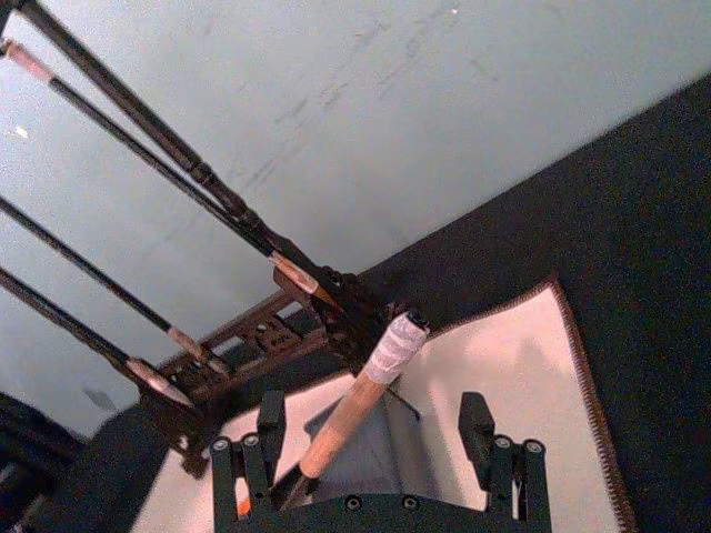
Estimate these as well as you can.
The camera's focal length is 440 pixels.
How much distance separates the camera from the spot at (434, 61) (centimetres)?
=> 35.5 cm
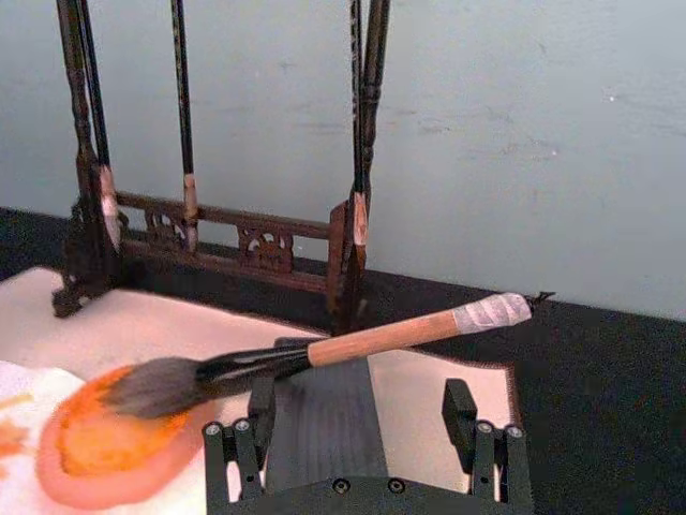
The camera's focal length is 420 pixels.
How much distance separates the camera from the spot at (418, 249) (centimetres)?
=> 48.5 cm
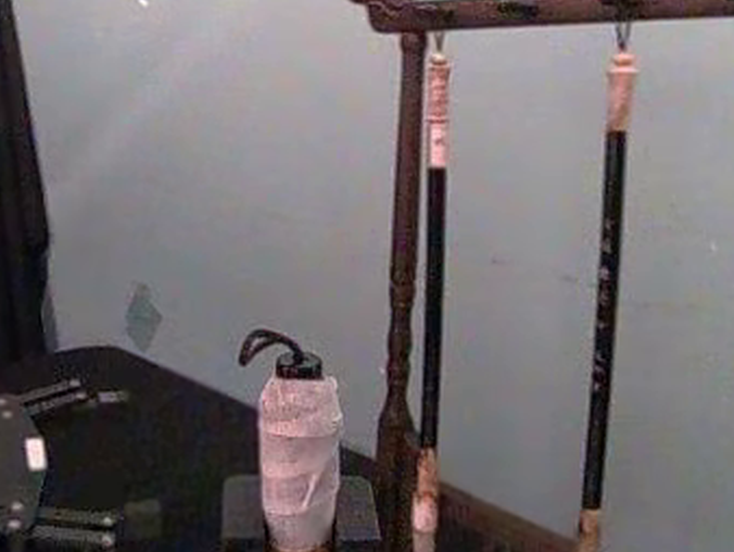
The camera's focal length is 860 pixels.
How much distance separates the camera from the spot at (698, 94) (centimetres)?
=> 47.5 cm
